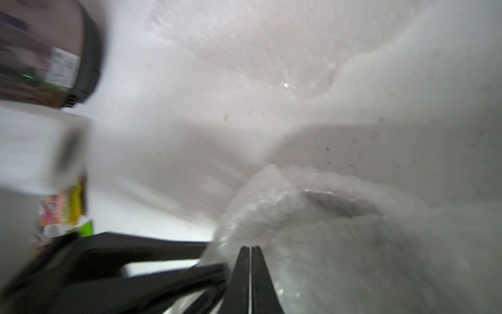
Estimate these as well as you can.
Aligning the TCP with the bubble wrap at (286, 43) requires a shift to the right.
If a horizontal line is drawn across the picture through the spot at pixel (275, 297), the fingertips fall above it.
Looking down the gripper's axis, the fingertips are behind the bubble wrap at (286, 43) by 5.0 inches.
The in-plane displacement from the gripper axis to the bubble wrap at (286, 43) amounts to 1.3 inches right and 4.0 inches up.
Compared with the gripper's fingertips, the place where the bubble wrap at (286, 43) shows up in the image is higher.
